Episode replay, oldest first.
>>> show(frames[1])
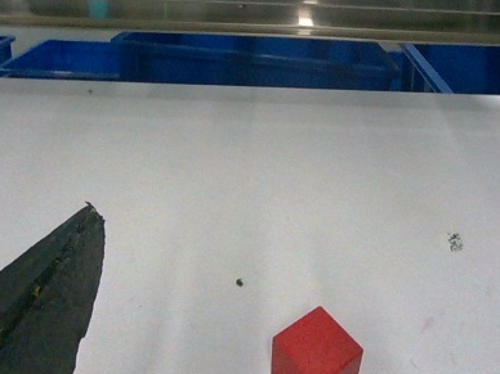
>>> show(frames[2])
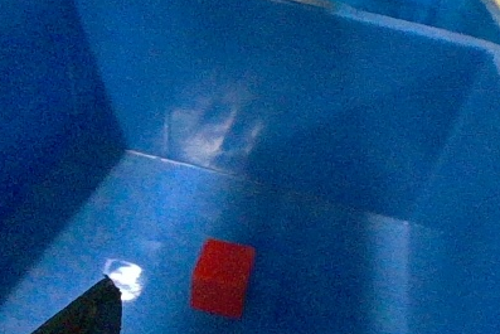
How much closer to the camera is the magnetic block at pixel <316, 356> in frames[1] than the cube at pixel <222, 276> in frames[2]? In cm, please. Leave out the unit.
6.6
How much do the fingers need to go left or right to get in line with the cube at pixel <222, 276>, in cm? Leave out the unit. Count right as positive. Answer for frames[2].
-5.4
